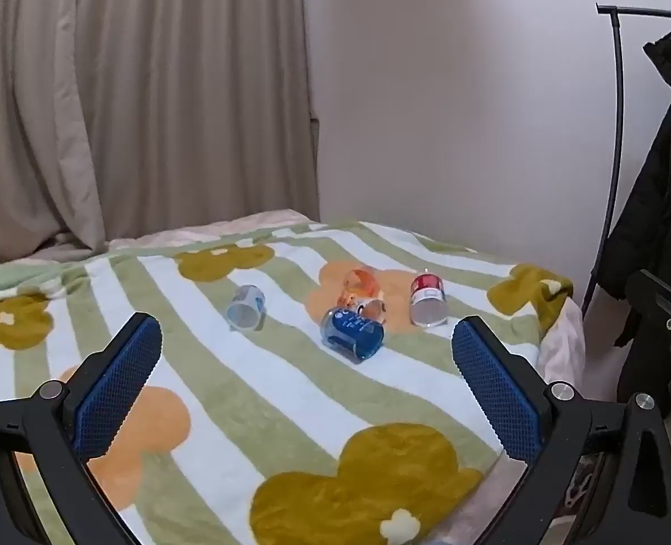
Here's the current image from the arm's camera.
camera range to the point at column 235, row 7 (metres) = 1.044
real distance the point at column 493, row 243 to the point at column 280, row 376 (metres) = 0.764
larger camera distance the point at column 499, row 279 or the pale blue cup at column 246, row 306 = point at column 499, row 279
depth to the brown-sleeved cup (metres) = Brown-sleeved cup not found
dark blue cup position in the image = column 352, row 331
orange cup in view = True
